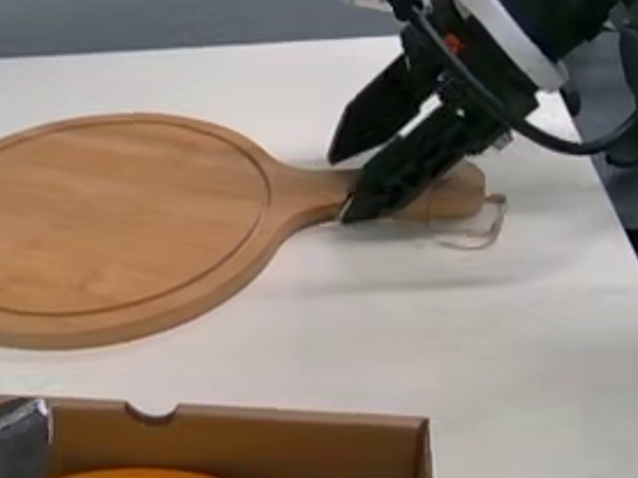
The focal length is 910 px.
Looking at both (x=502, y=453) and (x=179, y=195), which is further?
(x=179, y=195)

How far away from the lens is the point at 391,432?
1.002 ft

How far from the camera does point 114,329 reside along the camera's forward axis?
406 mm

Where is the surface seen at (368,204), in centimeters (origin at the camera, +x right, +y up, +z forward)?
(2.4, 1.7, 45.9)

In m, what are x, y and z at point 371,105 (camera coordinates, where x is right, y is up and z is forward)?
(0.026, 0.068, 0.483)

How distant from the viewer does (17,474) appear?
8.8cm

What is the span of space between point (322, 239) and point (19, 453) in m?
0.383

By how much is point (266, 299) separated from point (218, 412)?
12.6cm

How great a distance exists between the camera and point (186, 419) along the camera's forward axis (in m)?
0.312

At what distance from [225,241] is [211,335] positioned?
0.193 ft

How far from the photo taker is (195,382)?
388 millimetres

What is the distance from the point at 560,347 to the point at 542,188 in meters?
0.127

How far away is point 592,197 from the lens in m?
0.495

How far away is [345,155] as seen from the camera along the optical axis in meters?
0.505

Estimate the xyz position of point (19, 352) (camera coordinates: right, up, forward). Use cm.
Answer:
(-13.5, -5.1, 40.6)

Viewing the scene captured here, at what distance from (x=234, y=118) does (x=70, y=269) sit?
17.4cm

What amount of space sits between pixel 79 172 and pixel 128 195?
0.043 meters

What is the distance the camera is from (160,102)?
599 mm

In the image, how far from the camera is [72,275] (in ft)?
1.436
